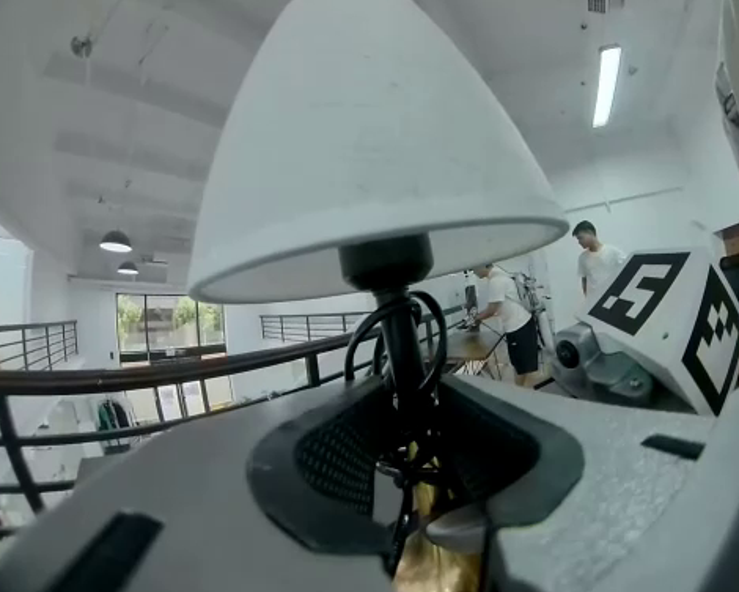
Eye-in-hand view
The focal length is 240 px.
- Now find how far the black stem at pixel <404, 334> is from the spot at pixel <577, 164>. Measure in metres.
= 4.164
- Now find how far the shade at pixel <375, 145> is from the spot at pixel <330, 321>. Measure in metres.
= 5.827
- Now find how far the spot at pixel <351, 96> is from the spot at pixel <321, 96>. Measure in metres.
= 0.011
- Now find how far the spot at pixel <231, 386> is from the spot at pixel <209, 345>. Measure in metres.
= 1.363
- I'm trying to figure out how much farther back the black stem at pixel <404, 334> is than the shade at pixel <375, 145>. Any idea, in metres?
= 0.047
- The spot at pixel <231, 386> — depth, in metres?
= 6.741
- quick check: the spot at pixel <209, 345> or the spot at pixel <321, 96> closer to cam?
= spot at pixel <321, 96>
